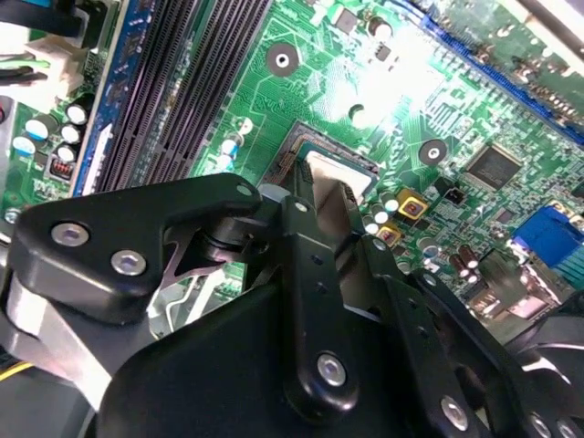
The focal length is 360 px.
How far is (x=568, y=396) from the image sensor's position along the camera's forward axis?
0.14 meters

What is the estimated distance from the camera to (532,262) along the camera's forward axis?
186 mm

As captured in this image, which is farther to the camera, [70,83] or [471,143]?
[471,143]

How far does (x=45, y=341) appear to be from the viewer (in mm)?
68

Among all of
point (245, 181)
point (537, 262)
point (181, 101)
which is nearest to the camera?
point (245, 181)

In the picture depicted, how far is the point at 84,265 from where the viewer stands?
0.06m

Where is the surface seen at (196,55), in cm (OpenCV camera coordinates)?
(-3.4, -5.8, 12.9)

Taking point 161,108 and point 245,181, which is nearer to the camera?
point 245,181

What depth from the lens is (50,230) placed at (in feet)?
0.21

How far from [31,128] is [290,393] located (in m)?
0.14

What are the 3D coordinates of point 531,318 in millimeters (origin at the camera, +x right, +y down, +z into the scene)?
(114, 49, 170)

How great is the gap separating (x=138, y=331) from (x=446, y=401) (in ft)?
0.20

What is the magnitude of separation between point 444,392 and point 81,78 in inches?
5.62

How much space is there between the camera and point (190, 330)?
6.6cm

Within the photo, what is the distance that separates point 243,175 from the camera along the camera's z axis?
6.29 inches

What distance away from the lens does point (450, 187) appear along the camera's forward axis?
0.16 meters

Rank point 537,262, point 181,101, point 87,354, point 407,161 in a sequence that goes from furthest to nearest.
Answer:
point 537,262 → point 407,161 → point 181,101 → point 87,354

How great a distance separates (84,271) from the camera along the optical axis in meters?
0.06

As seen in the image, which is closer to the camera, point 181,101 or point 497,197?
point 181,101

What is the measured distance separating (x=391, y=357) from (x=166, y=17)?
0.12 metres

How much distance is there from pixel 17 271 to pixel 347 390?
0.204 feet

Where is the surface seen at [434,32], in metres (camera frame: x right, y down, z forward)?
(0.048, -0.062, 0.120)

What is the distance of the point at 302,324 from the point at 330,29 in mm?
106
